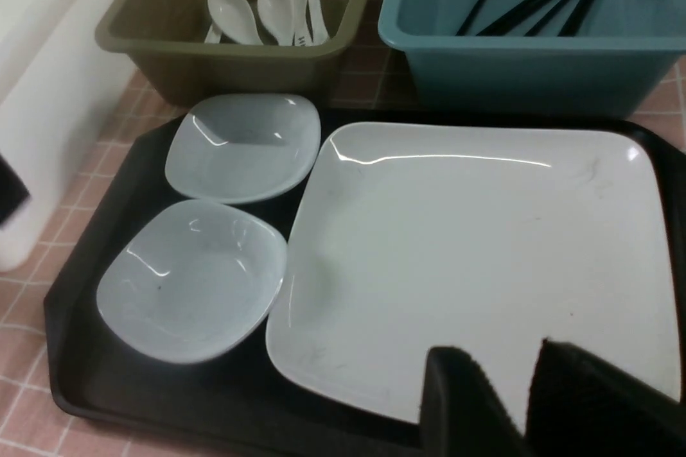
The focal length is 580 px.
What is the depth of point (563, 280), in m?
0.40
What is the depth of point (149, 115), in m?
0.59
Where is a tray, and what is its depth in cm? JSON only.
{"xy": [221, 403], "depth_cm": 39.4}
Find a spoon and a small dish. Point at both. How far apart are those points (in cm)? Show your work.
Spoon: at (241, 21), depth ≈ 61.0 cm
Small dish: at (190, 281), depth ≈ 45.7 cm
Difference across the image ≈ 26.2 cm
Depth difference = 61.0 - 45.7 = 15.3 cm
Distance = √(difference across the image² + depth difference²) = √(26.2² + 15.3²) = 30.3 cm
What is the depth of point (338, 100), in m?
0.56
